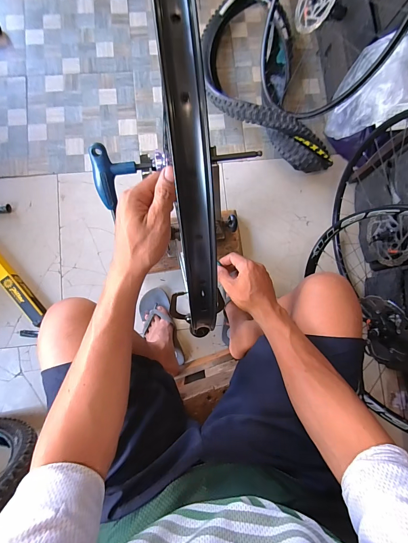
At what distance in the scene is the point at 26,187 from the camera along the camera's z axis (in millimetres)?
1017

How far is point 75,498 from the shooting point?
0.267 m

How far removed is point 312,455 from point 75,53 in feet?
4.830

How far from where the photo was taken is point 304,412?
0.387 meters

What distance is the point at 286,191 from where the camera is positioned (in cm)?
107.0

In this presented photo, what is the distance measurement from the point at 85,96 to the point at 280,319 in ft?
3.735

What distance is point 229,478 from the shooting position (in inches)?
14.98

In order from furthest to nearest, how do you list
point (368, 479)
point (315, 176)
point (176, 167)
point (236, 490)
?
point (315, 176), point (236, 490), point (368, 479), point (176, 167)

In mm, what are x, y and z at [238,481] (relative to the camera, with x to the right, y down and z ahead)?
(47, 285, 378)

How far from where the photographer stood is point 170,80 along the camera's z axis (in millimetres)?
213

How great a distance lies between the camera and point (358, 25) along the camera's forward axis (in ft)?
3.002

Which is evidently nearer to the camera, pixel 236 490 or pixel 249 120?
pixel 236 490

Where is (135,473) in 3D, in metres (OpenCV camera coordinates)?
(-0.098, 0.290, 0.405)

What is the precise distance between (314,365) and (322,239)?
52.9 centimetres

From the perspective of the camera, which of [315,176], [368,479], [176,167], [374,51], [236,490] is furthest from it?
[315,176]

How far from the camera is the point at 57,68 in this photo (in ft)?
3.595

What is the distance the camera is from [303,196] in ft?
3.506

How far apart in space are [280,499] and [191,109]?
461mm

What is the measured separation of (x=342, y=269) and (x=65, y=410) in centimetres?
97.0

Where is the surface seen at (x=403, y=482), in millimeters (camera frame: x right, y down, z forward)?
(195, 206, 270)

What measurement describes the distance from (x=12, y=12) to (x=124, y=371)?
150.1 cm

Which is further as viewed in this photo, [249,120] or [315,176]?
[315,176]

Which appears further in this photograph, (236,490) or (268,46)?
(268,46)
